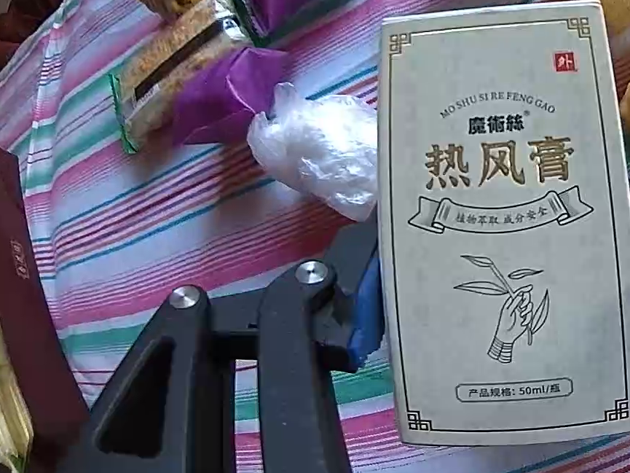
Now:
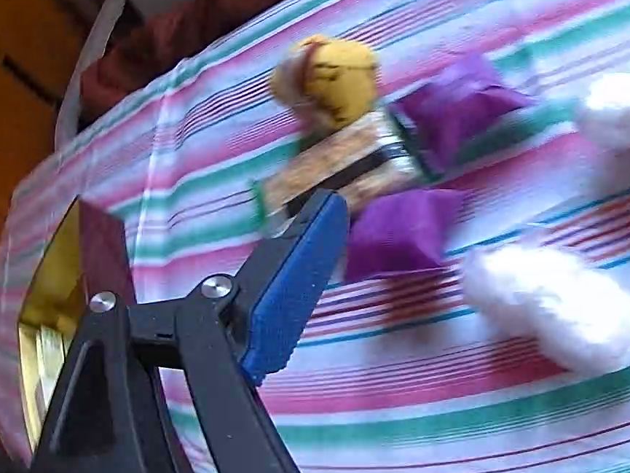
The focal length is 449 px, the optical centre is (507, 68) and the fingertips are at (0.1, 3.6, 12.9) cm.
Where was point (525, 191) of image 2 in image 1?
[343, 48]
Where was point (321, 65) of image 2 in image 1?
out of view
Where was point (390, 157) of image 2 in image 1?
[222, 28]
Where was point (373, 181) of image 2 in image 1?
[207, 53]
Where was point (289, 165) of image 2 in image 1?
[141, 53]
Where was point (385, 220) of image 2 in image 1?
[204, 78]
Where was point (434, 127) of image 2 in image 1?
out of view
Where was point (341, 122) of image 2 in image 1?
[187, 4]
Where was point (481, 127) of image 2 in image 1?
out of view
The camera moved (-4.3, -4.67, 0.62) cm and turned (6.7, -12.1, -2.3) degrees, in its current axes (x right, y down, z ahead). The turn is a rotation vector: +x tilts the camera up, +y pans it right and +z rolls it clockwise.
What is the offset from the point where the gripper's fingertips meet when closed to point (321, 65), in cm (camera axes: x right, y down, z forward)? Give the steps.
Match in image 1: out of view, so can't triangulate
Depth by eye ≈ 23.6 cm
Right of the camera ≈ -10.4 cm
Down from the camera ≈ -0.1 cm
From the fingertips = (right, down, depth) − fingertips = (-10.4, -0.1, 23.6) − (0.1, 3.6, 12.9) = (-10.5, -3.7, 10.7) cm
Between the fingers? no
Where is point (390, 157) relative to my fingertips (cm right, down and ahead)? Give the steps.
Match in image 1: (222, 28)
Lens distortion: too large to triangulate
Depth by eye ≈ 22.3 cm
Right of the camera ≈ -6.1 cm
Down from the camera ≈ 4.6 cm
From the fingertips = (right, down, depth) − fingertips = (-6.1, 4.6, 22.3) − (0.1, 3.6, 12.9) = (-6.2, 1.0, 9.4) cm
Between the fingers? no
